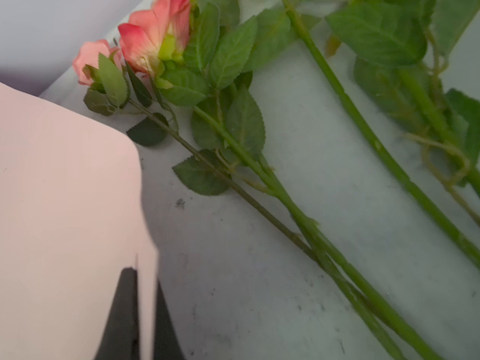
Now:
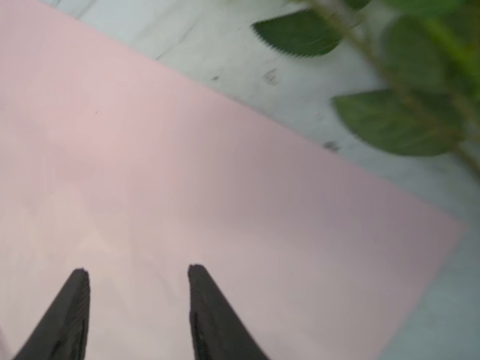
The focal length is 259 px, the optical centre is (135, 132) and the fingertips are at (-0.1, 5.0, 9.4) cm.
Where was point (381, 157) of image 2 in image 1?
[206, 201]
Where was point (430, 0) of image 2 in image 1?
[192, 96]
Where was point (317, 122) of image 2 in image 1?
[170, 187]
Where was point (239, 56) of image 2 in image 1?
[122, 152]
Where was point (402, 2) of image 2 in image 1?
[180, 100]
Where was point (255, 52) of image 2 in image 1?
[130, 149]
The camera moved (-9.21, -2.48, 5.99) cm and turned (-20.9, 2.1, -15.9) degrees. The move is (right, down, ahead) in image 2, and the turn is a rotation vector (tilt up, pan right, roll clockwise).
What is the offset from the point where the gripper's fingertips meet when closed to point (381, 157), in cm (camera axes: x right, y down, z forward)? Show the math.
In image 1: (206, 201)
Lens distortion: small
Without the rotation = (206, 201) rotated by (20.9, -2.1, 15.9) degrees = (186, 121)
Shift in x = 186 − 381 = -195 px
Pixels from centre = 186 − 135 = 51 px
Depth = (focal length × move right − pixels from centre × move ahead) ÷ shift = (259 × (-9.21) − 51 × 5.99) ÷ (-195) = (-2385.39 − 305.49) ÷ (-195) = -2690.88 ÷ (-195) = 13.8 cm
Right of the camera = (x − centre x) × depth ÷ focal length = (381 − 135) × 13.8 ÷ 259 = 13.1 cm
Down from the camera = (y − centre y) × depth ÷ focal length = (157 − 132) × 13.8 ÷ 259 = 1.3 cm
From the fingertips = (right, down, depth) − fingertips = (13.1, 1.3, 13.8) − (-0.1, 5.0, 9.4) = (13.2, -3.7, 4.4) cm
Would closing now pinch that exact spot? no
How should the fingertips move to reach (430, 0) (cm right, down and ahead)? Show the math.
In image 1: (192, 96)
Lens distortion: small
Without the rotation = (192, 96) rotated by (20.9, -2.1, 15.9) degrees = (211, 11)
Shift in x = 211 − 430 = -219 px
Pixels from centre = 211 − 135 = 76 px
Depth = (focal length × move right − pixels from centre × move ahead) ÷ shift = (259 × (-9.21) − 76 × 5.99) ÷ (-219) = (-2385.39 − 455.24) ÷ (-219) = -2840.63 ÷ (-219) = 13.0 cm
Right of the camera ≈ 14.9 cm
Down from the camera ≈ -6.2 cm
From the fingertips = (right, down, depth) − fingertips = (14.9, -6.2, 13.0) − (-0.1, 5.0, 9.4) = (15.0, -11.2, 3.6) cm
Would closing now pinch that exact spot? no
